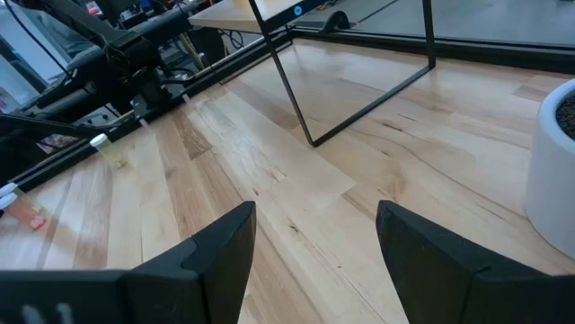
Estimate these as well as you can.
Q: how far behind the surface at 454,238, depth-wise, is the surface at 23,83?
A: It's 42 in farther away.
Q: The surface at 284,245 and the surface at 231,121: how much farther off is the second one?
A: Around 10 in, I think.
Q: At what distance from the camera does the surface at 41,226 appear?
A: The surface at 41,226 sits about 19 in away.
